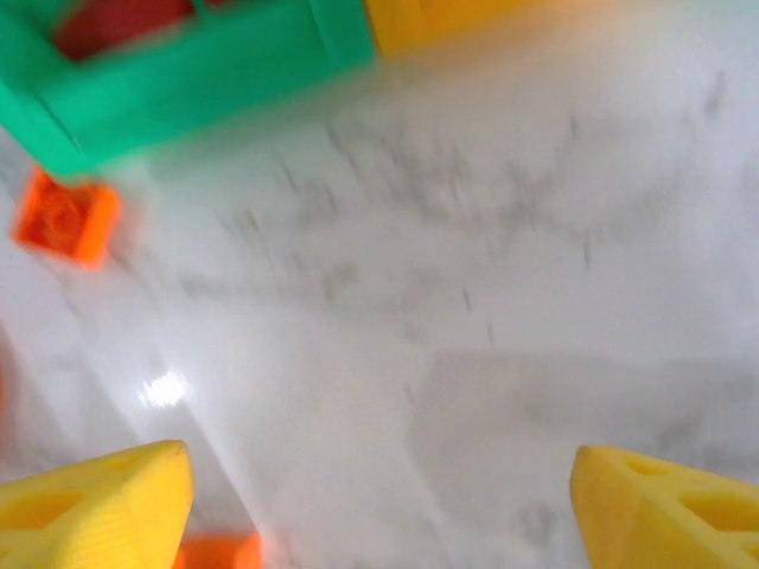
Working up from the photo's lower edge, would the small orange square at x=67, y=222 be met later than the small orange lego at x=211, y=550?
Yes.

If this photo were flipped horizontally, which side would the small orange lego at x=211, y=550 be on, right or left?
Right.

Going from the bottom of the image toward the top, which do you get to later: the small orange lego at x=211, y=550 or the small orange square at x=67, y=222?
The small orange square.

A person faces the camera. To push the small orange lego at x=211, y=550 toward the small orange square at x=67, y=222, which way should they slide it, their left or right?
Right.

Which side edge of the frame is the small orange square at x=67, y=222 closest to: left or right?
Left.

